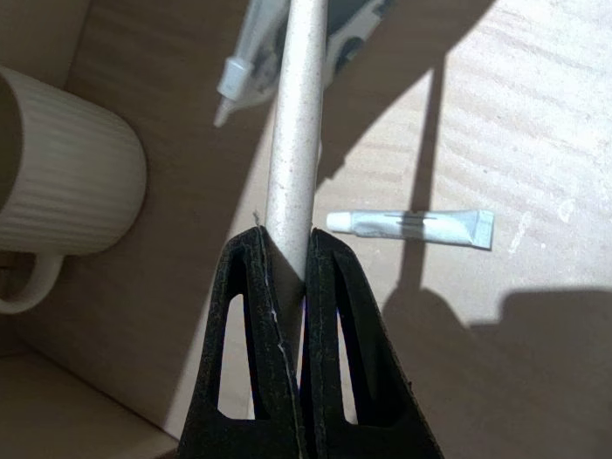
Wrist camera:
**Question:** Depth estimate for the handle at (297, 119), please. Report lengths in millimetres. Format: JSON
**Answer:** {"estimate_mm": 124}

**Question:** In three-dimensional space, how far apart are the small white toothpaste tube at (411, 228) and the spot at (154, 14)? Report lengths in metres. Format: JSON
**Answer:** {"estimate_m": 0.199}

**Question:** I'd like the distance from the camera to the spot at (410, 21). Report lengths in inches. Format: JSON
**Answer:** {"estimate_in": 11.2}

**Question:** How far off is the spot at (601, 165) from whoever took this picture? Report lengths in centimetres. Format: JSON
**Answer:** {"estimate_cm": 25.0}

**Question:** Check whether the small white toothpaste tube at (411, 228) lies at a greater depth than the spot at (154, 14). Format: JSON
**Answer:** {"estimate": false}

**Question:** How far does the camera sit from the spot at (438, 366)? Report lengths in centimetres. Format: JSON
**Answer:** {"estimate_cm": 26.2}

